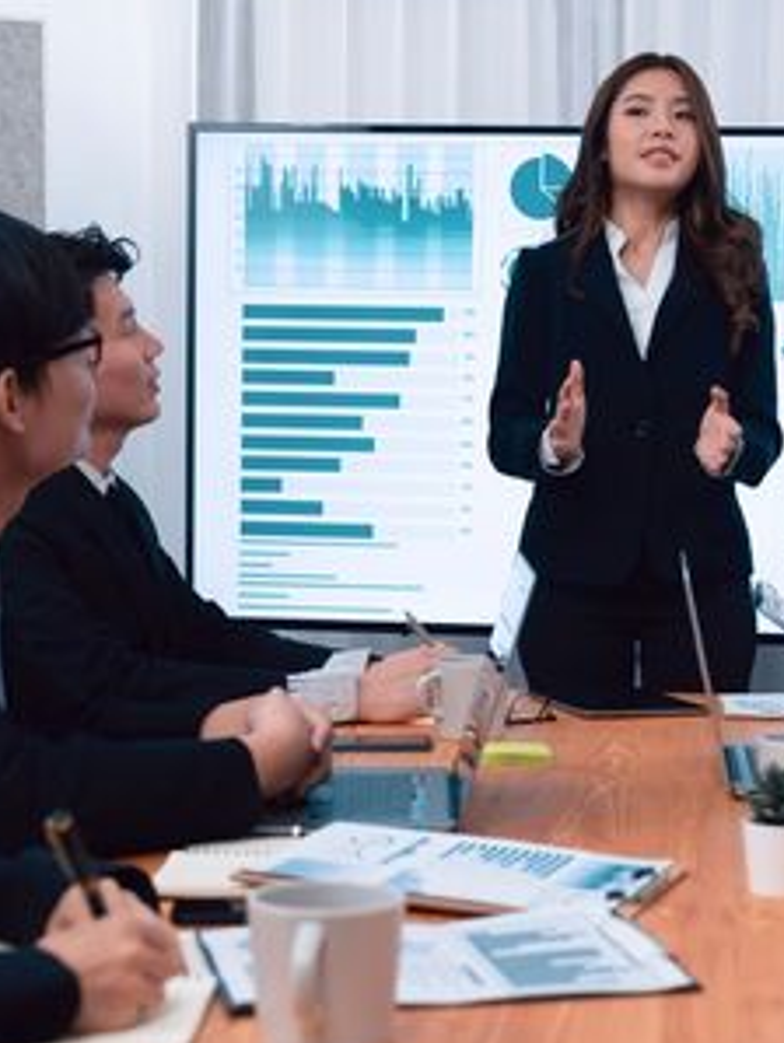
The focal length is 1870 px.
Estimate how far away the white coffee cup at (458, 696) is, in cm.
206.1
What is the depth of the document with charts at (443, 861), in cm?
143.2
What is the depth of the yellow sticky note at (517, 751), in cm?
196.1
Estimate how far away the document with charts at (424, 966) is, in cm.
122.0
